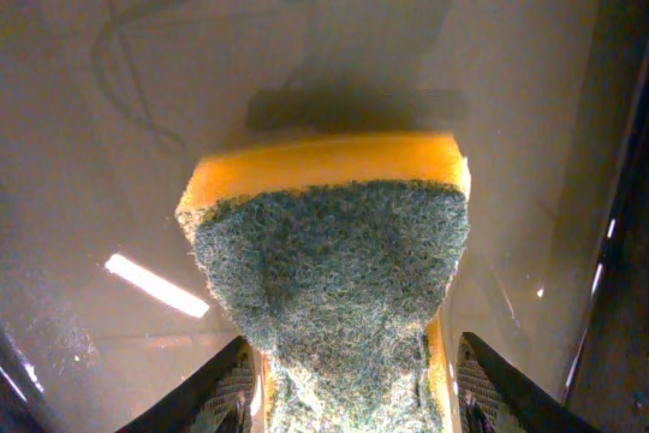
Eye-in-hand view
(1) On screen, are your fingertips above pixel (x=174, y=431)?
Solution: yes
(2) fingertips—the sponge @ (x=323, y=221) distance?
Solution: about 42 mm
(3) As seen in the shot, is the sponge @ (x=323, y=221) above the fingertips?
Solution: yes
